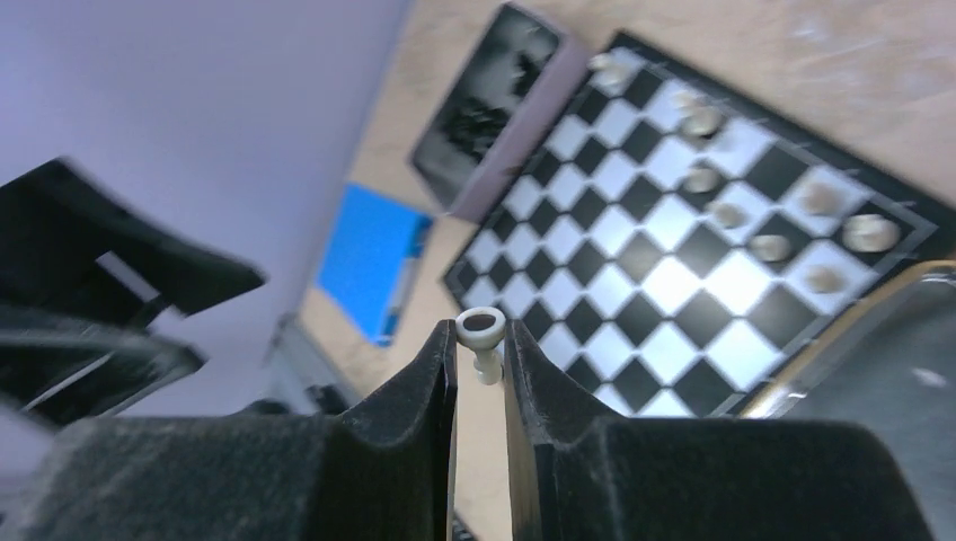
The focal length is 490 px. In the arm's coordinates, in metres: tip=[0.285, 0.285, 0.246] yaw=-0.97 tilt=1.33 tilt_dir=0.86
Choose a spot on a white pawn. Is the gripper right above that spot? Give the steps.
White pawn: at (479, 321)
Going straight down, the gripper lands at: (743, 381)
Error right in the image ≈ 0.004 m
Error up in the image ≈ 0.000 m
Image right, in the arm's axes = (cos(yaw), sin(yaw)) = (cos(-0.97), sin(-0.97)) = (0.565, -0.825)
Image up, in the arm's axes = (-sin(yaw), cos(yaw)) = (0.825, 0.565)
Move = error right · image right + error up · image up = 0.004 · (0.565, -0.825) + 0.000 · (0.825, 0.565) = (0.002, -0.003) m
Goal = tip + move = (0.285, 0.285) + (0.002, -0.003) = (0.287, 0.282) m
Length of the move = √(0.002² + (-0.003)²) = 0.004 m
Lined up (within 0.02 m)? 0.004 < 0.02, so yes
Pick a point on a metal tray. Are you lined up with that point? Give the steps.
Metal tray: at (870, 378)
Going straight down, the gripper lands at: (743, 381)
Error right in the image ≈ 0.060 m
Error up in the image ≈ -0.002 m
Image right, in the arm's axes = (cos(yaw), sin(yaw)) = (cos(-0.97), sin(-0.97)) = (0.565, -0.825)
Image up, in the arm's axes = (-sin(yaw), cos(yaw)) = (0.825, 0.565)
Move = error right · image right + error up · image up = 0.060 · (0.565, -0.825) + (-0.002) · (0.825, 0.565) = (0.032, -0.051) m
Goal = tip + move = (0.285, 0.285) + (0.032, -0.051) = (0.317, 0.234) m
Length of the move = √(0.032² + (-0.051)²) = 0.060 m
Lined up (within 0.02 m)? 0.060 ≥ 0.02, so no
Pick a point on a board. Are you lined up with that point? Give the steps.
Board: at (672, 320)
Going straight down, the gripper lands at: (743, 381)
Error right in the image ≈ -0.037 m
Error up in the image ≈ 0.043 m
Image right, in the arm's axes = (cos(yaw), sin(yaw)) = (cos(-0.97), sin(-0.97)) = (0.565, -0.825)
Image up, in the arm's axes = (-sin(yaw), cos(yaw)) = (0.825, 0.565)
Move = error right · image right + error up · image up = -0.037 · (0.565, -0.825) + 0.043 · (0.825, 0.565) = (0.015, 0.055) m
Goal = tip + move = (0.285, 0.285) + (0.015, 0.055) = (0.300, 0.340) m
Length of the move = √(0.015² + 0.055²) = 0.057 m
Lined up (within 0.02 m)? 0.057 ≥ 0.02, so no
